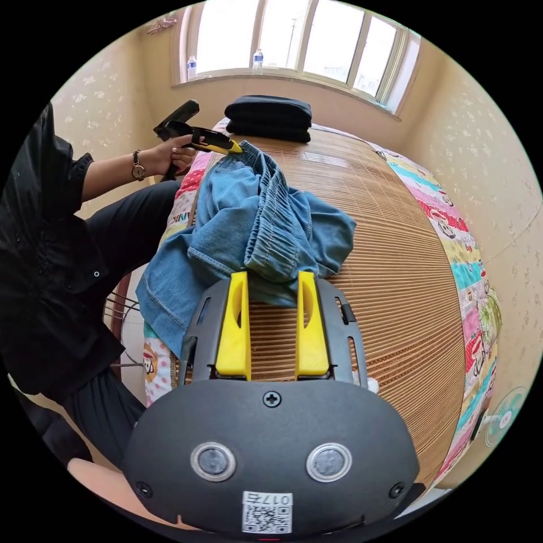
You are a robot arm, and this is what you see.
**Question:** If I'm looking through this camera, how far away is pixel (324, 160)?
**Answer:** About 49.3cm.

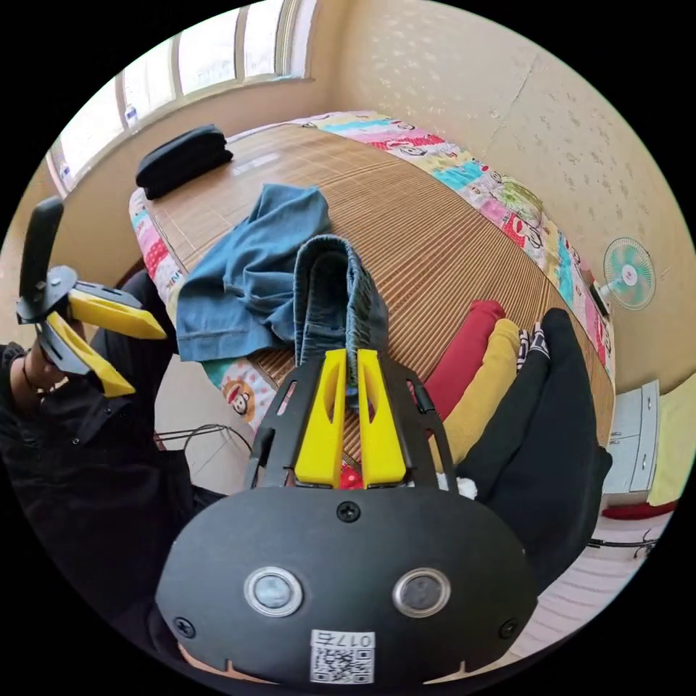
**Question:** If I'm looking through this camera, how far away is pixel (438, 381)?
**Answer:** About 28.8cm.

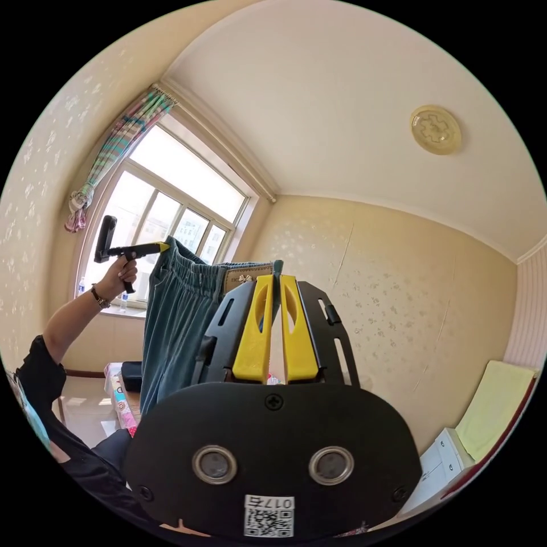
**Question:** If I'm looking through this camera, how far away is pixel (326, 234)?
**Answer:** About 199.7cm.

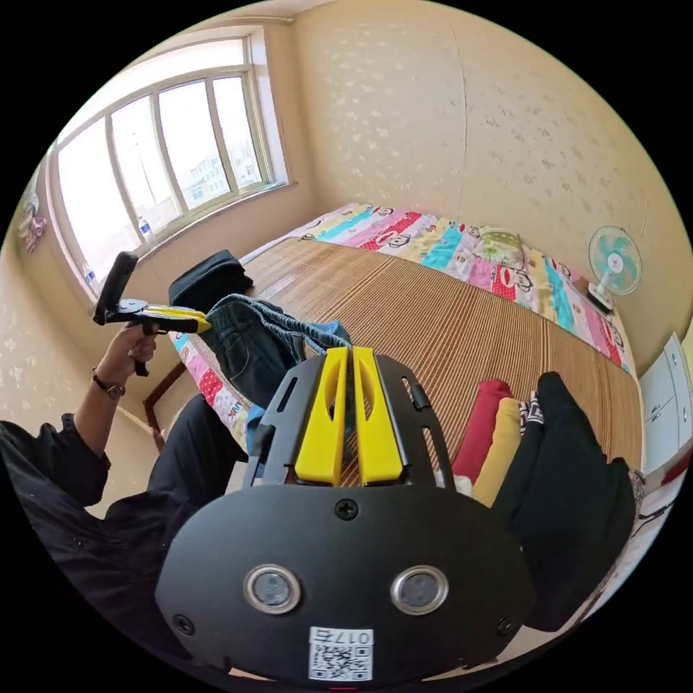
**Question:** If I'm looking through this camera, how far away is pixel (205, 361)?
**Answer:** About 60.2cm.

